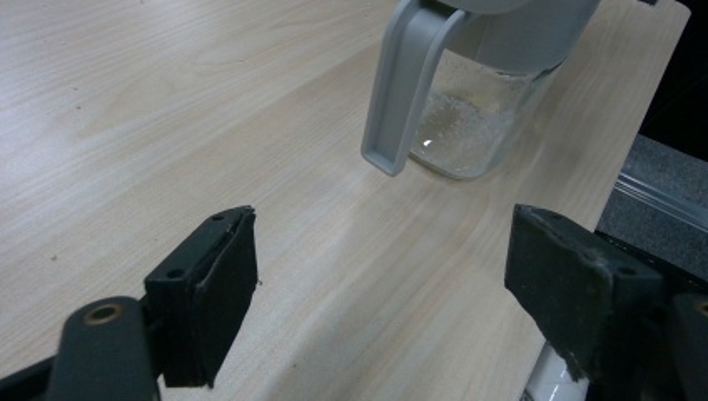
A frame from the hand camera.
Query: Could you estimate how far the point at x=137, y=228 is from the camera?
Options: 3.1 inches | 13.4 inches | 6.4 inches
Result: 6.4 inches
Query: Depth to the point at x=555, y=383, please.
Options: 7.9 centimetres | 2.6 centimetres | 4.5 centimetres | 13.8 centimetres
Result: 13.8 centimetres
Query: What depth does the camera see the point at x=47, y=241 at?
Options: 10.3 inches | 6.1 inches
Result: 6.1 inches
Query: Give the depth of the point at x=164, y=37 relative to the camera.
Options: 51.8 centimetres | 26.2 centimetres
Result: 26.2 centimetres
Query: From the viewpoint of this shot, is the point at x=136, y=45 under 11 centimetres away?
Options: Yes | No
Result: No
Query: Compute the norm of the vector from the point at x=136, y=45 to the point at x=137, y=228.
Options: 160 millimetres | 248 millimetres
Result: 160 millimetres
